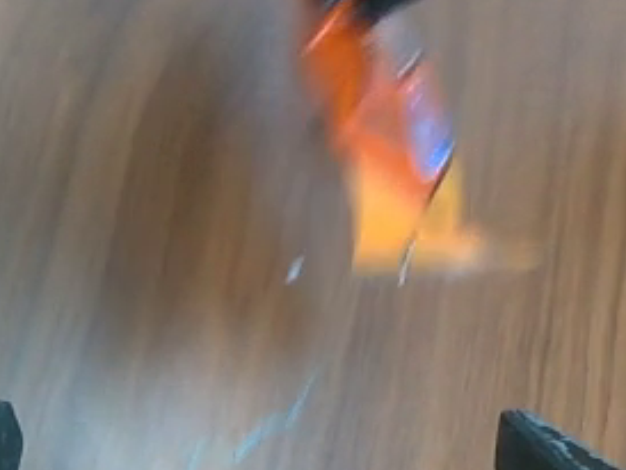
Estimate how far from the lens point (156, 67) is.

Depth: 30.2 cm.

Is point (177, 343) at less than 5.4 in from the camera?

No.

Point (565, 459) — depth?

The depth is 11.5 cm.

